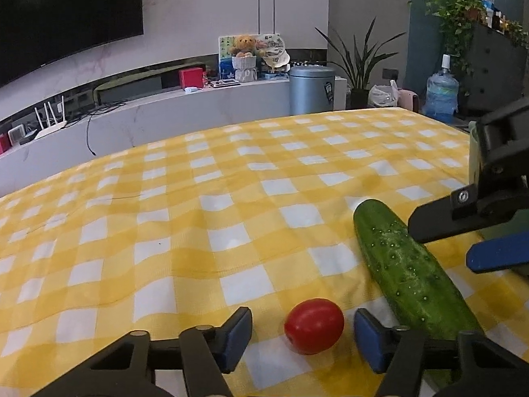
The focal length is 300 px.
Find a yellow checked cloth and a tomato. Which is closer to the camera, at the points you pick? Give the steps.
Yellow checked cloth: at (150, 233), depth ≈ 22.6 cm
Tomato: at (314, 326), depth ≈ 14.5 cm
Depths: 14.5 < 22.6
Closer: tomato
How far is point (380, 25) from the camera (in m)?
1.761
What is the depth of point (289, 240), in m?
0.223
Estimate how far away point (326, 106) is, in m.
1.484
